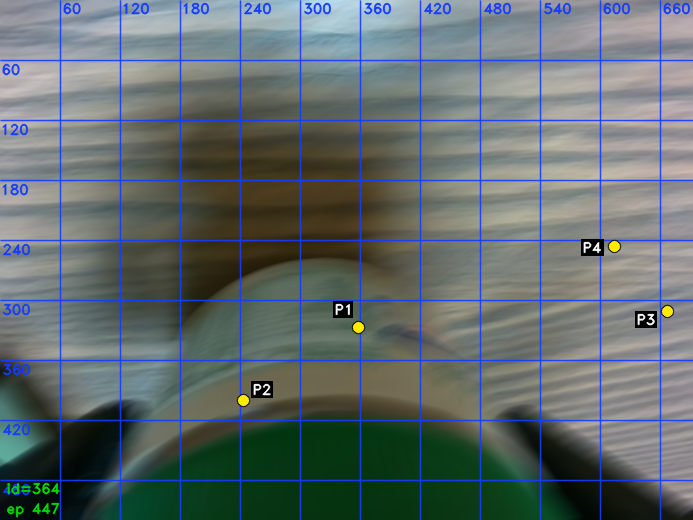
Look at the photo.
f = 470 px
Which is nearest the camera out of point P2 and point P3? point P2
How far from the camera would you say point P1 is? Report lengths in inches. 3.1 inches
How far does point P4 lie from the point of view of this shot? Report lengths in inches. 4.6 inches
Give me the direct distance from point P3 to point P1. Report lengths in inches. 3.6 inches
